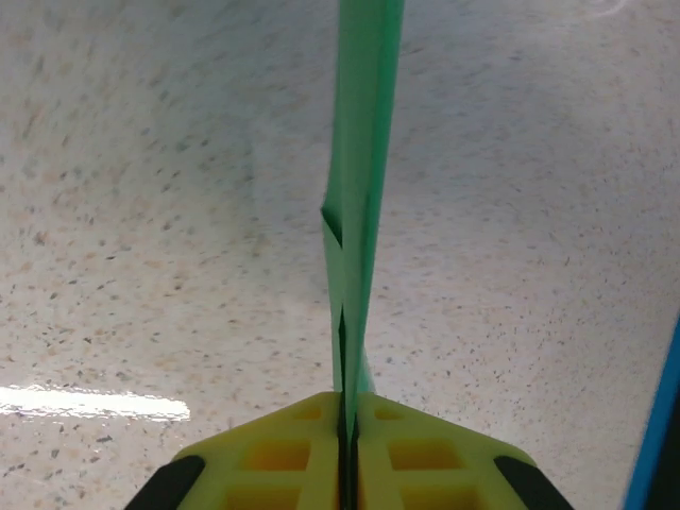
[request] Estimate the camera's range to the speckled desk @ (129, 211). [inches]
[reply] Approximately 6.8in.
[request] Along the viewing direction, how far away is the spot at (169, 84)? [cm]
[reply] 17.2cm from the camera.
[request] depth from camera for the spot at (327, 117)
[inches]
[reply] 8.2in from the camera.
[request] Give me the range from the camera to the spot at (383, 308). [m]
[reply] Approximately 0.240m.
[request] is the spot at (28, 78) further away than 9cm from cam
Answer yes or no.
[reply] yes
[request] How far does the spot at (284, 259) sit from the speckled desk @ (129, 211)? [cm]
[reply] It's about 7.2cm.
